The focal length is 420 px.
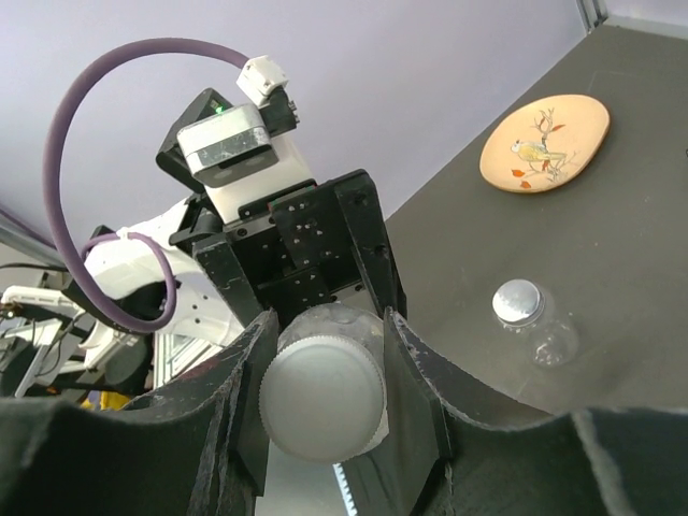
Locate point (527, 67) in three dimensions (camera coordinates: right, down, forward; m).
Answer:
(0.363, -0.385, 0.827)

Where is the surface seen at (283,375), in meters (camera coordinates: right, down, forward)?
(-0.015, 0.029, 0.106)

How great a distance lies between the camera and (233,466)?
0.075 m

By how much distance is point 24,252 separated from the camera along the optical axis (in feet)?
2.355

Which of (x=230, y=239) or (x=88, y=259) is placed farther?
(x=88, y=259)

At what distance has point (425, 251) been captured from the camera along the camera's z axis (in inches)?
30.14

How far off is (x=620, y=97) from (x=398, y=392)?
2.499 feet

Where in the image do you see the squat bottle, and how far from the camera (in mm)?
(532, 323), 453 mm

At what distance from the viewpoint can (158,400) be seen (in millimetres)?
74

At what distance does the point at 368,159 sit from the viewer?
32.84 inches

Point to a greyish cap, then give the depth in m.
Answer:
[518, 301], 0.462 m

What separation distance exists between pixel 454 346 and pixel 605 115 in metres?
0.419

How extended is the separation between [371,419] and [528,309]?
1.297 ft

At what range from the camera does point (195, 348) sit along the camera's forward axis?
1095 millimetres

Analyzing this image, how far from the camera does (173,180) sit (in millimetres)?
744

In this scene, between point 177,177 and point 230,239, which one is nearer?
point 230,239

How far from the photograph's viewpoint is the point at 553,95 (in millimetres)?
756

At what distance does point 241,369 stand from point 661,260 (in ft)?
1.923

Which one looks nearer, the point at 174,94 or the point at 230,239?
the point at 230,239
